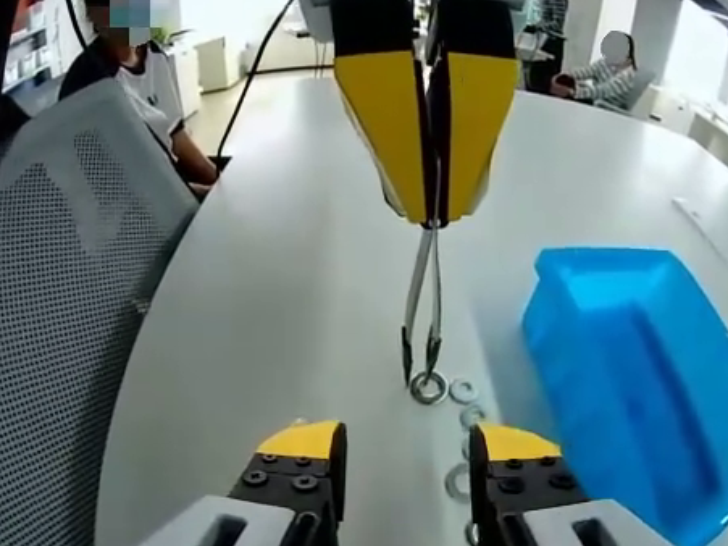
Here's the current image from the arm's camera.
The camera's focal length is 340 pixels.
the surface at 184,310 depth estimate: 8.0 inches.
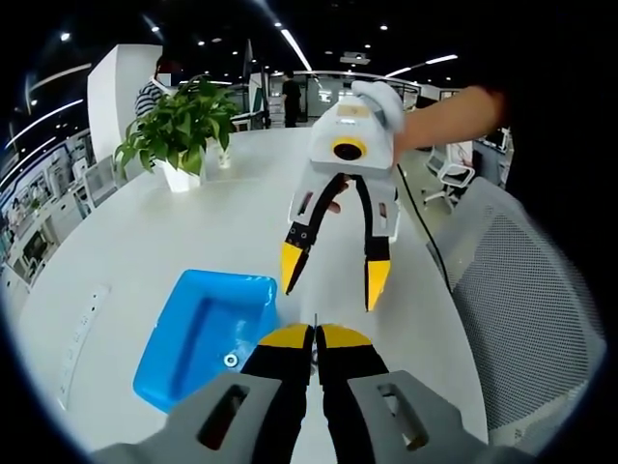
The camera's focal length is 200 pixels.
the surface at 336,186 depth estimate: 7.9 inches.
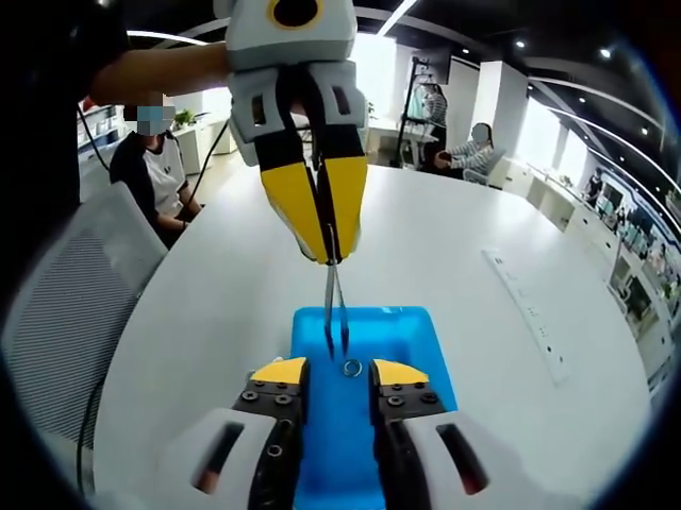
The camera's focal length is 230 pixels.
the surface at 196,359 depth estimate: 7.1 inches.
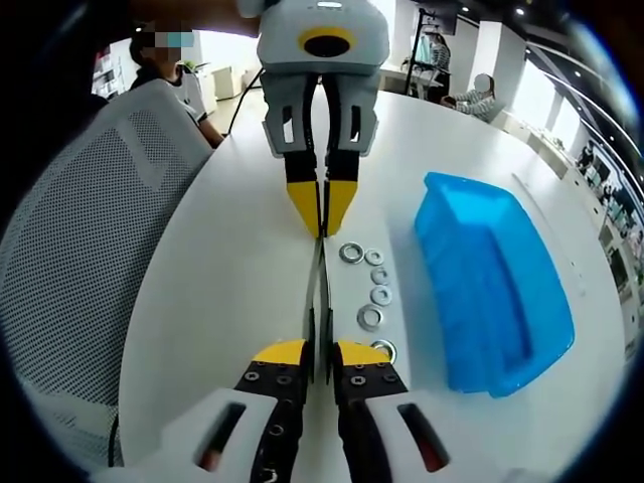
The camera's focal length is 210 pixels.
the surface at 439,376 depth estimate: 4.2 inches.
